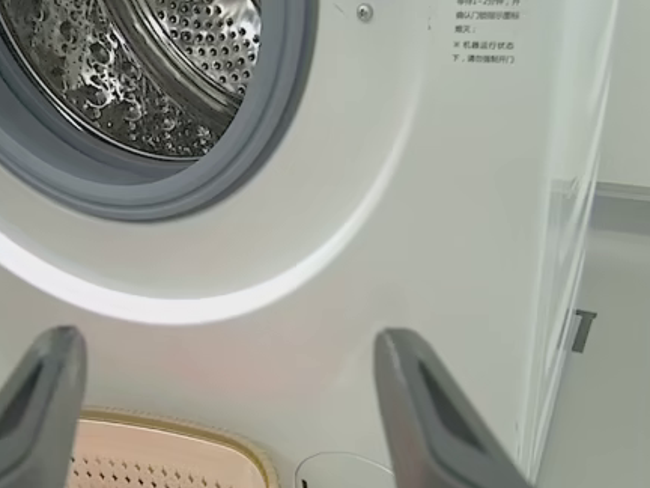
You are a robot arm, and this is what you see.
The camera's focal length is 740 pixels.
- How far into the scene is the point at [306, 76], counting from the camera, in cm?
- 41.8 centimetres
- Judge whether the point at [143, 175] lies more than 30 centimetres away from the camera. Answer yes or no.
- Yes
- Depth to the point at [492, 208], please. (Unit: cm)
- 39.1 centimetres
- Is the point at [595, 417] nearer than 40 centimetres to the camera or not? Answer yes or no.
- No
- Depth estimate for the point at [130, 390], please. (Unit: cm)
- 56.1 centimetres
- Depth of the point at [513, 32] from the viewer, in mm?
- 354 millimetres
